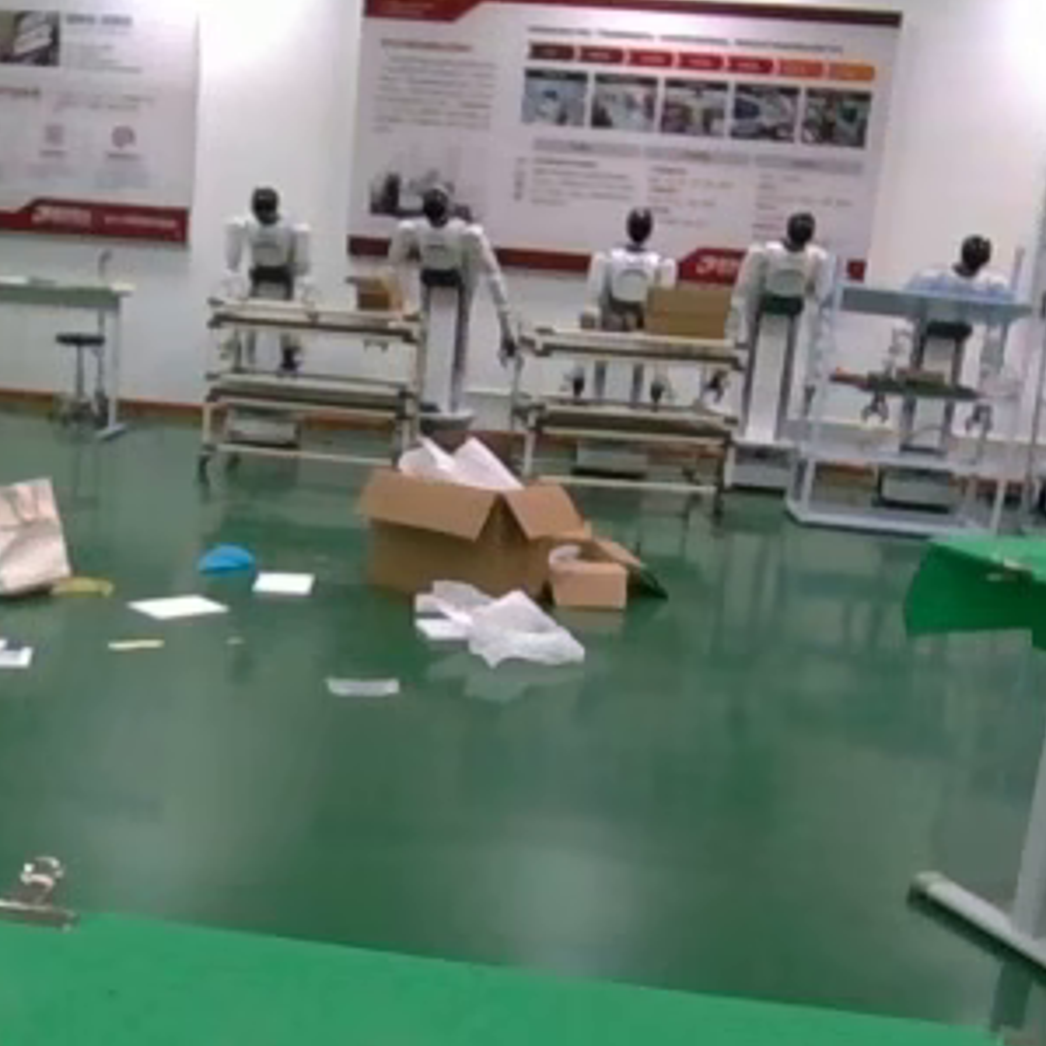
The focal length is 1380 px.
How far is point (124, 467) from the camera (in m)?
5.848
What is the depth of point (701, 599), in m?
4.487
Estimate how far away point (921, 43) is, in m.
6.024
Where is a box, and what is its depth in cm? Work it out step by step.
Position in the image: (439, 529)
Endpoints: (373, 529), (554, 545)
Size in pixels = sqrt((554 - 373)^2 + (545 - 529)^2) = 182 px
Actual size ≈ 57.5 cm
Distance = focal length * actual size / size in pixels = 1380 * 57.5 / 182 = 436.0 cm
